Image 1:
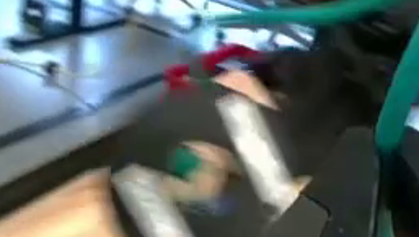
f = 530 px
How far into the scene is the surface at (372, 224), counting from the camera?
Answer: Around 2.6 in.
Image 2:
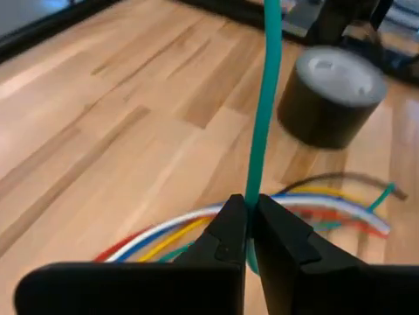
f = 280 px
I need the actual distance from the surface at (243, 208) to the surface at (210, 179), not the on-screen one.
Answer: Straight line: 8.0 in.
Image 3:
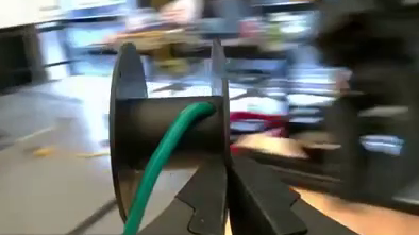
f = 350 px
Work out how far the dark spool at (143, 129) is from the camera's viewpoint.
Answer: Approximately 4.9 in.
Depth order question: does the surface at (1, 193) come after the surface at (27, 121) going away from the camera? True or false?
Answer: False
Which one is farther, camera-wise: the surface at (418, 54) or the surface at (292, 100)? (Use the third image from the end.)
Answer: the surface at (292, 100)
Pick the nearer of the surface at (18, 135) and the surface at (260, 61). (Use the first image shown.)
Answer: the surface at (260, 61)
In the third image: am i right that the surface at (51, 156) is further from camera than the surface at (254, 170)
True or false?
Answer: True
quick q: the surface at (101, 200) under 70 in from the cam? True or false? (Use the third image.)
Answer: False
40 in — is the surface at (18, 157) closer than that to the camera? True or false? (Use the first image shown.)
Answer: False
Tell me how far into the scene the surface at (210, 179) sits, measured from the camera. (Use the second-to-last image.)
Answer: Looks like 11.5 in.
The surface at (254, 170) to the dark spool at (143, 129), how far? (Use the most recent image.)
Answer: Roughly 1.9 in.
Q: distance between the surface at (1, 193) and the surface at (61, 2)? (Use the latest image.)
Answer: It's about 121.3 in.
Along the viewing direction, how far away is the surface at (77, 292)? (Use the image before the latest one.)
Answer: Around 1.4 in.
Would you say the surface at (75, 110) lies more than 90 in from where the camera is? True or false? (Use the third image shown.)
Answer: True
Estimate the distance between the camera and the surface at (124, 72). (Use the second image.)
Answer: It's roughly 15.3 in from the lens.
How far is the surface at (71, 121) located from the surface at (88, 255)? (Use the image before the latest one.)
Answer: Best guess: 6.3 in.
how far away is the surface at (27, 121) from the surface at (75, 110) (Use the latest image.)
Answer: It comes to 20.0 in.
